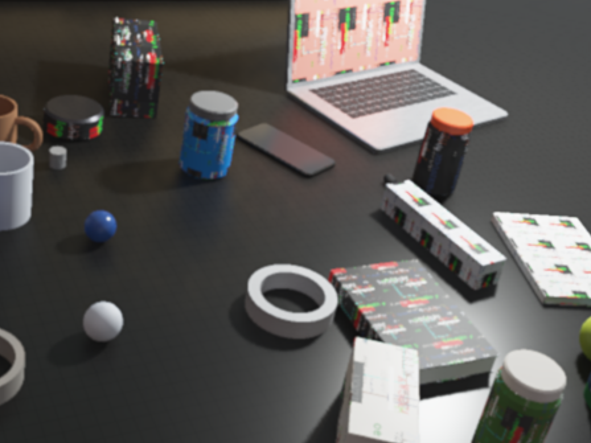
> Depth estimate for the book at pixel (413, 319), please.
104.6 centimetres
> Can you measure the book at pixel (413, 319) to the spot at (460, 241)?
17.4 centimetres
> Which sits further from the lens, the box at pixel (378, 422) or the mug at pixel (5, 188)?
the mug
